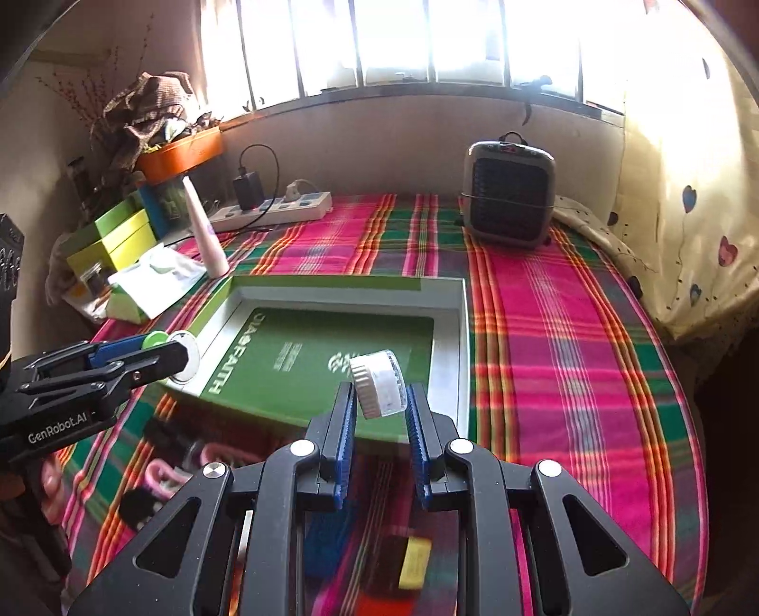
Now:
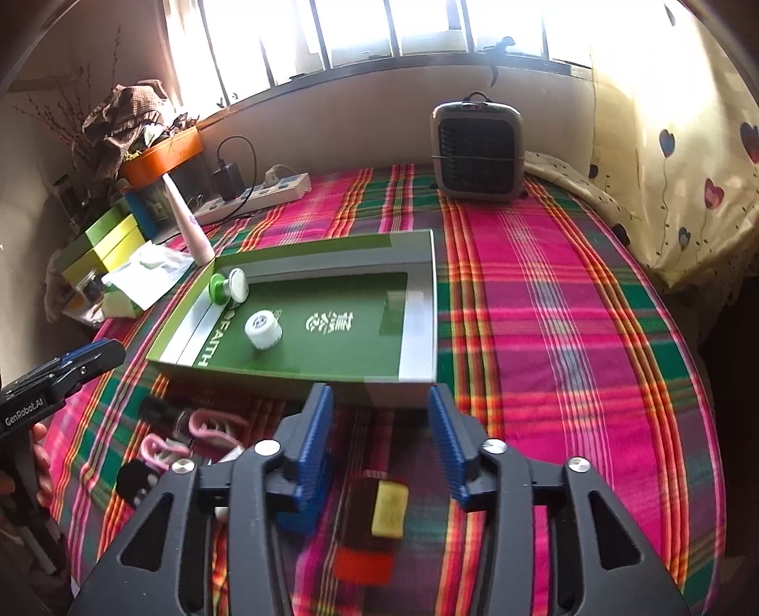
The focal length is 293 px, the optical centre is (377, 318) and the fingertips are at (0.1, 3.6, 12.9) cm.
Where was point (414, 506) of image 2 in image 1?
[433, 557]
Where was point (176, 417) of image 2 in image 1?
[187, 447]
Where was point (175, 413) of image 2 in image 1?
[186, 442]
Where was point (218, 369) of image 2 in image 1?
[232, 400]
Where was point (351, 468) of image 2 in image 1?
[372, 518]
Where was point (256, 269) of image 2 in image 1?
[275, 294]
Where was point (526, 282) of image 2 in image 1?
[548, 338]
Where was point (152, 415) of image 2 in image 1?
[159, 439]
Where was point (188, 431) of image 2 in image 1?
[199, 463]
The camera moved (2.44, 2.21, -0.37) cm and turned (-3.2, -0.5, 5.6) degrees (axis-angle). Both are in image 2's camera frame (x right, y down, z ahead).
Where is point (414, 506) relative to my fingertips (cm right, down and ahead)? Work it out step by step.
Match in image 1: (433, 557)
Lens distortion: too large to triangulate
Depth ≈ 13.3 cm
Right of the camera ≈ 2.0 cm
Down from the camera ≈ 10.1 cm
Offset = (right, down, depth) - fingertips = (2.0, 10.1, 13.3) - (0.1, 3.6, 12.9) = (1.9, 6.5, 0.4) cm
Would the fingertips close on that exact spot? no
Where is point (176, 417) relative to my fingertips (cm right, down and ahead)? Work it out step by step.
Match in image 1: (187, 447)
Lens distortion: too large to triangulate
Depth ≈ 17.0 cm
Right of the camera ≈ -14.9 cm
Down from the camera ≈ 7.3 cm
Offset = (right, down, depth) - fingertips = (-14.9, 7.3, 17.0) - (0.1, 3.6, 12.9) = (-15.0, 3.7, 4.1) cm
Would the fingertips close on that exact spot? no
